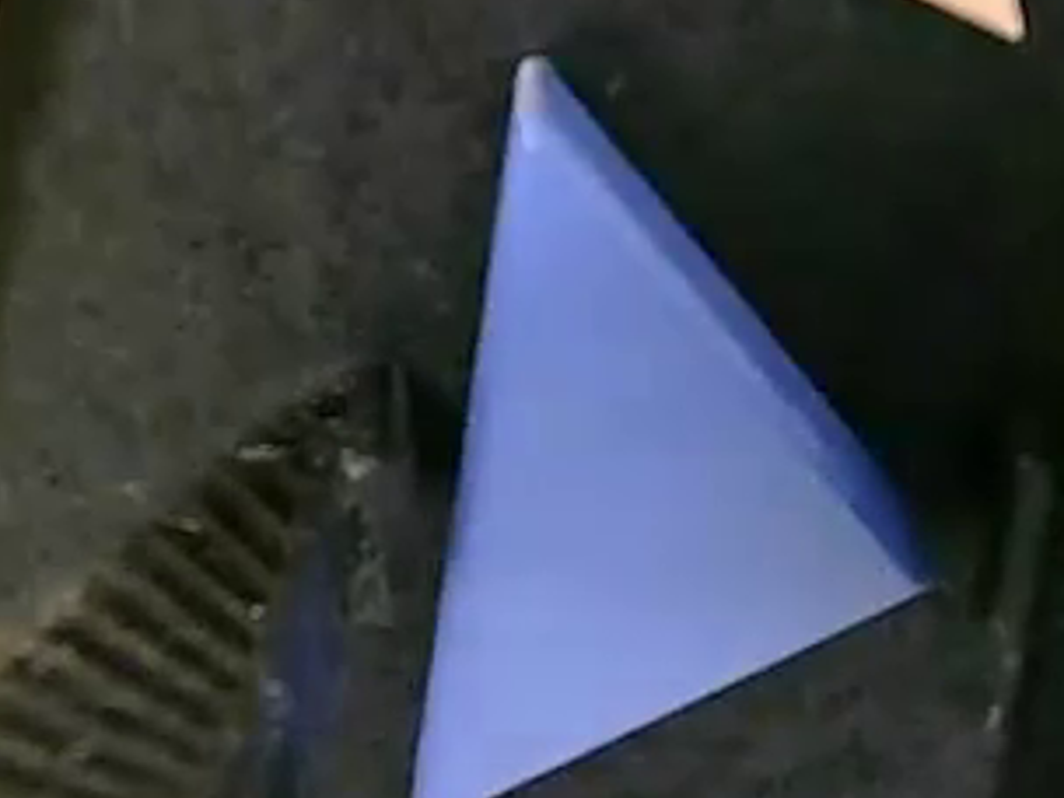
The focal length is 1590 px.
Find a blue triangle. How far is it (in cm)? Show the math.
Pixel: (673, 519)
Opposite edges: (466, 442), (896, 505)
Span in the image = sqrt((896 - 466)^2 + (505 - 442)^2) = 435 px
Real span ≈ 3.1 cm
Depth = focal length * real span / span in the image = 1590 * 3.1 / 435 = 11.3 cm
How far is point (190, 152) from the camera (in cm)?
10.7
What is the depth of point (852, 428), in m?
0.116
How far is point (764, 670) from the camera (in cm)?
12.8
